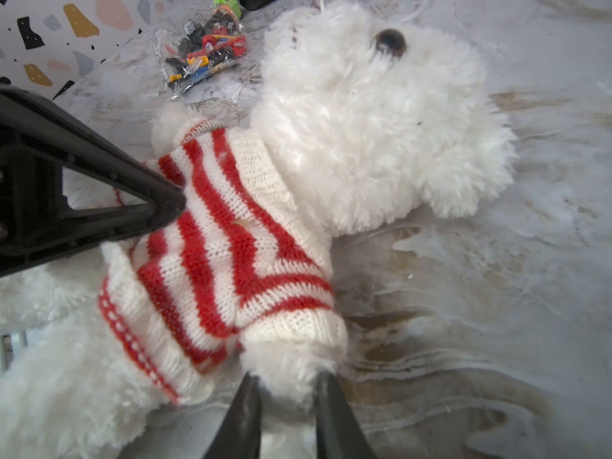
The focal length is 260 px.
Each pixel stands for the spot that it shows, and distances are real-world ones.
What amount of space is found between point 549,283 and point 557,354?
33mm

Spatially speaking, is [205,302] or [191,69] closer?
[205,302]

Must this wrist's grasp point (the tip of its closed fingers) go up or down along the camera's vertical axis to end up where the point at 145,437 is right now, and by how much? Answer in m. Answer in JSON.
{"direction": "down", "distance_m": 0.066}

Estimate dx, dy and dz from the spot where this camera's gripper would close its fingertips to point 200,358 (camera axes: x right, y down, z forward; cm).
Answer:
(-3.9, 0.4, 1.7)

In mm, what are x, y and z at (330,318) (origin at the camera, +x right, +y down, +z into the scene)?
(9, 31, 97)

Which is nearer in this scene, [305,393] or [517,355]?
[305,393]

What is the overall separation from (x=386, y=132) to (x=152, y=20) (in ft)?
2.20

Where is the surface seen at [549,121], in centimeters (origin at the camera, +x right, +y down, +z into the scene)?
(16.6, -7.0, 18.9)

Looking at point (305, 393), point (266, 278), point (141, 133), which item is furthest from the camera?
point (141, 133)

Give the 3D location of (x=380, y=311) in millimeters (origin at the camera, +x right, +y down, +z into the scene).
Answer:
(42, 44, 154)

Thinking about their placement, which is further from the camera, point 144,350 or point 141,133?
point 141,133

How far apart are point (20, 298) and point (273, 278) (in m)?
0.13

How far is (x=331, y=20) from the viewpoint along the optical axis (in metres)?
0.12

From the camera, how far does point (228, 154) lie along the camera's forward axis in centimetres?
12.7

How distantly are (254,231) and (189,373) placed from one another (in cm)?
6.4

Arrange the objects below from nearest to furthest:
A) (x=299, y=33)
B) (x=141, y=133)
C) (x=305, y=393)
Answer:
(x=305, y=393)
(x=299, y=33)
(x=141, y=133)

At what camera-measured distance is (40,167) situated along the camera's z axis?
10.5cm

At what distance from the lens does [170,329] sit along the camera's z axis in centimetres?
10.8

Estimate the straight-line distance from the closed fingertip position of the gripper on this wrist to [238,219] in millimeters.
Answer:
62

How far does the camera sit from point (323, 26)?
0.407ft

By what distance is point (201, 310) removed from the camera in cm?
10.9

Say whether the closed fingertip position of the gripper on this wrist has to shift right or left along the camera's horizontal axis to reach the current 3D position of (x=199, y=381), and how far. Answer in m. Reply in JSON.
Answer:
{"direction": "left", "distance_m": 0.041}

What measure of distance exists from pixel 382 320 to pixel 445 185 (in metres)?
0.08

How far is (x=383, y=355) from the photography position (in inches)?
5.65

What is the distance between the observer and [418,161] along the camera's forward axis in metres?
0.13

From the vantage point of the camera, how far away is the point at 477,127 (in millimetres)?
131

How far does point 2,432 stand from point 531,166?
0.30 meters
